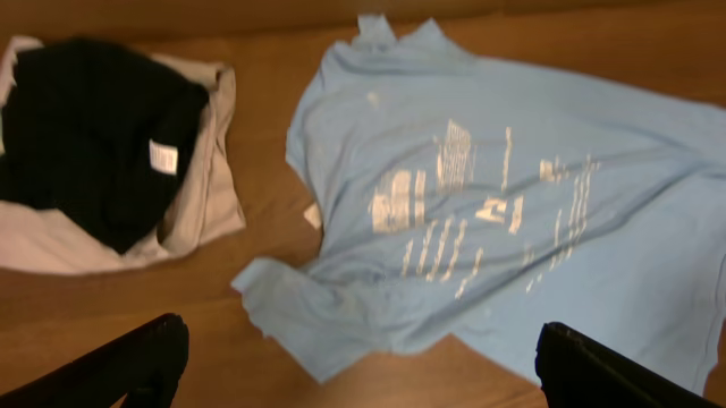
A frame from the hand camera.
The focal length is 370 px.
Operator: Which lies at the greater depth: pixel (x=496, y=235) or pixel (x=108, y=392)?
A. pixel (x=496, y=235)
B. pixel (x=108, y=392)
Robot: A. pixel (x=496, y=235)
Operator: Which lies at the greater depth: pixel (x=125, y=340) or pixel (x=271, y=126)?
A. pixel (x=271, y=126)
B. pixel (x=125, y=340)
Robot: A. pixel (x=271, y=126)
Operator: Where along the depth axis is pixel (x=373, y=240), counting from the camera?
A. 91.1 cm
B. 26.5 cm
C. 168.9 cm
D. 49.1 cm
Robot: D. 49.1 cm
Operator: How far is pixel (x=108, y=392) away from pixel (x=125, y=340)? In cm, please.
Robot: 1.0 cm
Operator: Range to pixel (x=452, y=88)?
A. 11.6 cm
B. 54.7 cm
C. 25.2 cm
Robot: B. 54.7 cm
